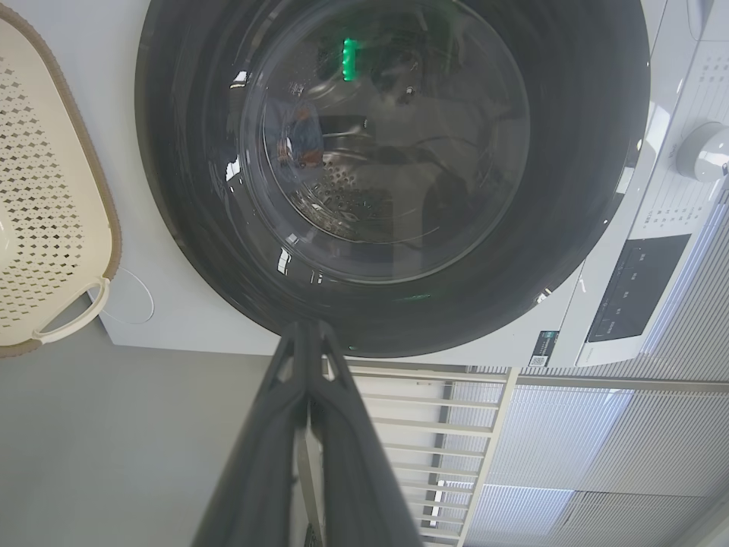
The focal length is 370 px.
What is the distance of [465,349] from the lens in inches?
20.34

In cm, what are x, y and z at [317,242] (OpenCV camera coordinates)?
(-5.9, -3.8, 46.1)

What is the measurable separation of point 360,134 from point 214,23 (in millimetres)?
178

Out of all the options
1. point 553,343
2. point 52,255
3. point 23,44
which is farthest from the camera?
point 553,343

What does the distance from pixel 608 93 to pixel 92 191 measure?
52.6cm

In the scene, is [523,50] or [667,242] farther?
[667,242]

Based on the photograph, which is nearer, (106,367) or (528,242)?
(528,242)

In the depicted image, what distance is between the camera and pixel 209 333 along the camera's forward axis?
0.53m

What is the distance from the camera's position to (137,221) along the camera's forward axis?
42.9 centimetres

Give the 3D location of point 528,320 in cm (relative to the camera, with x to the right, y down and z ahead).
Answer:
(20.2, 5.8, 48.5)

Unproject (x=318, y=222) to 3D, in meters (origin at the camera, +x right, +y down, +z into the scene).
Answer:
(-0.057, -0.063, 0.452)

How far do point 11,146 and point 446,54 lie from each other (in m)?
0.47

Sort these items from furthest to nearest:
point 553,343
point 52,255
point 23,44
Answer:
point 553,343 > point 52,255 > point 23,44

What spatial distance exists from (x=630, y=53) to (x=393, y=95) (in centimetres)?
19.6

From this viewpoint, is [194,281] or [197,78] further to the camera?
[194,281]

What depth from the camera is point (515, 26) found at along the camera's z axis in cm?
31.7

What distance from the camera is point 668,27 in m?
0.32

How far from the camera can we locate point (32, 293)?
1.176ft

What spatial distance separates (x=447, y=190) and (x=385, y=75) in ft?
0.45

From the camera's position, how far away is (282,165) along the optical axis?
0.42m

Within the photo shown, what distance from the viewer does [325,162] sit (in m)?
0.42

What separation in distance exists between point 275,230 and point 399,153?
6.75 inches

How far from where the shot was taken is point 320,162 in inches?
16.58
